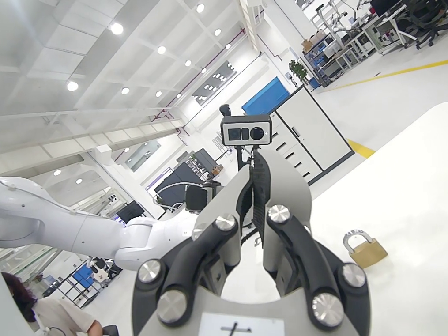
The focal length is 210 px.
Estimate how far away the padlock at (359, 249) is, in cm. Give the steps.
Actual size: about 4.4 cm
Edges: (350, 257), (374, 238)
Size in pixels = sqrt((374 - 350)^2 + (257 - 238)^2) = 31 px
Distance from the camera = focal length * actual size / size in pixels = 210 * 4.4 / 31 = 29.8 cm
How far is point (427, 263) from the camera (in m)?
0.246
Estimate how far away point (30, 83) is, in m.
2.997
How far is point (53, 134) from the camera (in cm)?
412.6
